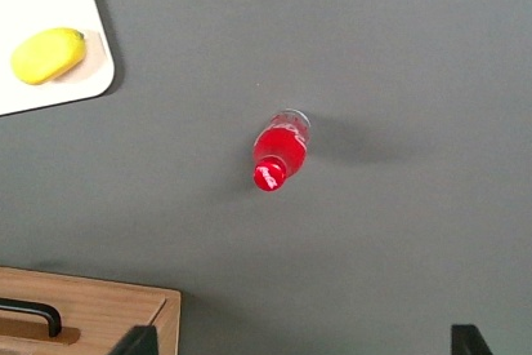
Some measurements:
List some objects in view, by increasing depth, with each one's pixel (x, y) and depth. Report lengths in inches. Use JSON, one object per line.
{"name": "red bottle", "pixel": [280, 150], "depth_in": 18.3}
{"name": "yellow mango", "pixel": [48, 54], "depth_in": 20.9}

